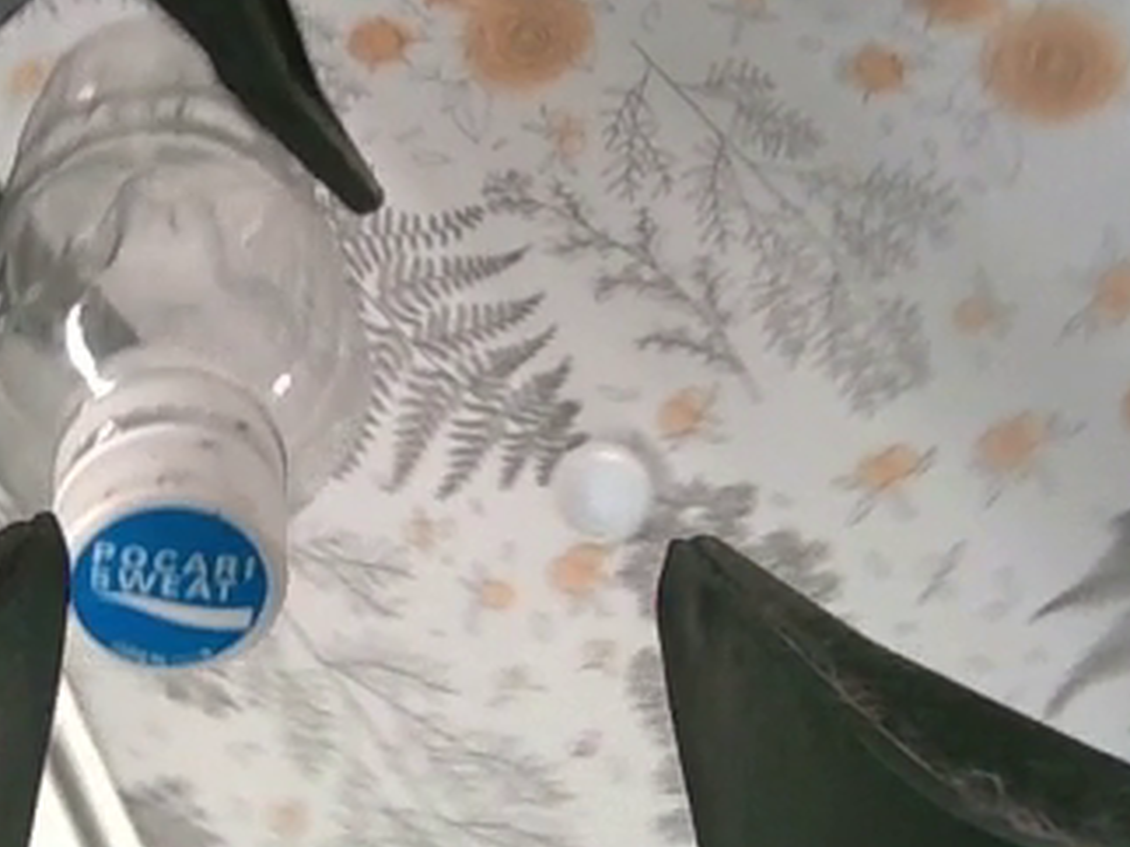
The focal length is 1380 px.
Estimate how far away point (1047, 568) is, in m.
0.389
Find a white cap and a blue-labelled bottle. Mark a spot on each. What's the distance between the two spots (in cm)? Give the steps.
White cap: pixel (173, 509), depth ~ 16.4 cm
Blue-labelled bottle: pixel (166, 362), depth ~ 19.0 cm
Offset across the image ~ 1.9 cm
Depth offset = 19.0 - 16.4 = 2.6 cm
Total distance = sqrt(offset across the image**2 + depth offset**2) = sqrt(1.9**2 + 2.6**2) = 3.2 cm
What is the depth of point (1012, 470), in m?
0.400
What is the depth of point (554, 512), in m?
0.436
